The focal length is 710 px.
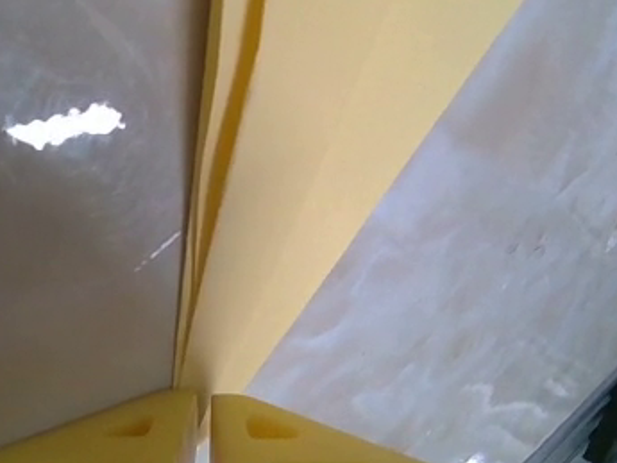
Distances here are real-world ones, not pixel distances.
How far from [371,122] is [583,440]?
1.051 ft

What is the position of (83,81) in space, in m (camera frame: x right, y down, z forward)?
(-0.019, -0.013, 0.058)

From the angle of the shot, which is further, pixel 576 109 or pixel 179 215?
pixel 576 109

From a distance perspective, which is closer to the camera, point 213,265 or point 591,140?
point 213,265

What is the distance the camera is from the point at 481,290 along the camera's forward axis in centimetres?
16.0

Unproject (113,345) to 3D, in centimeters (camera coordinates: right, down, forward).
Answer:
(-2.2, 1.3, 7.7)

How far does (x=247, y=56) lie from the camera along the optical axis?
0.230ft

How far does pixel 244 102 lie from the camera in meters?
0.073

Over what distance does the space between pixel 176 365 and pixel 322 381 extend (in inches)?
1.56

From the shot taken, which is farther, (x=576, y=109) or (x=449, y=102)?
(x=576, y=109)

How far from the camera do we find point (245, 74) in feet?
0.234

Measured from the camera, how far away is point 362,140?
95 millimetres

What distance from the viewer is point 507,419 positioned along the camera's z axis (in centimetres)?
23.0

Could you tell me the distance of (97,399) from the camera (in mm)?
80

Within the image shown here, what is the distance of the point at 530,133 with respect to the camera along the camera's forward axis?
139 millimetres

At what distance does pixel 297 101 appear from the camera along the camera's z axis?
0.263ft

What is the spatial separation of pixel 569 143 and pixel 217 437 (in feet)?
0.360

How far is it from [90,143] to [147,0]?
0.014 m

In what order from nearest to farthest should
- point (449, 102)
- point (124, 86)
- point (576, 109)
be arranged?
1. point (124, 86)
2. point (449, 102)
3. point (576, 109)

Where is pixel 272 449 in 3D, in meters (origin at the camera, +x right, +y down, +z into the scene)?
(-0.004, 0.023, 0.076)

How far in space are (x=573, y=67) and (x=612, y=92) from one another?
28mm

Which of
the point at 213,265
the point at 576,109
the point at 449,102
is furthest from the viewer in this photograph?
the point at 576,109

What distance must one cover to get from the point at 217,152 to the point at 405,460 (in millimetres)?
37
